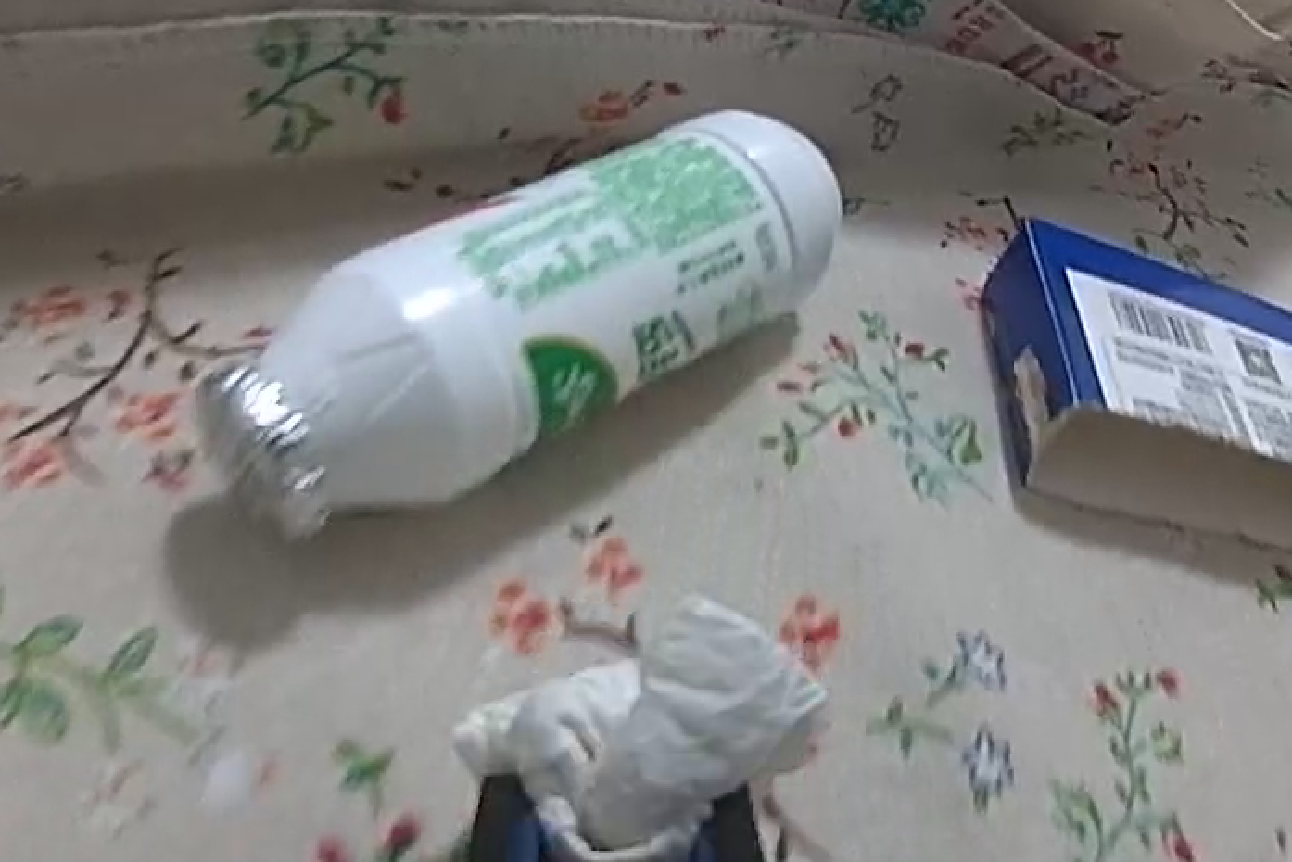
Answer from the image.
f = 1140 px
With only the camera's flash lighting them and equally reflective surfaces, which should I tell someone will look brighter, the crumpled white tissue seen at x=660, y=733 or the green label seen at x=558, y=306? the crumpled white tissue
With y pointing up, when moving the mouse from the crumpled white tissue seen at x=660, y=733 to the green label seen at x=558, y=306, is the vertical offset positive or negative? positive
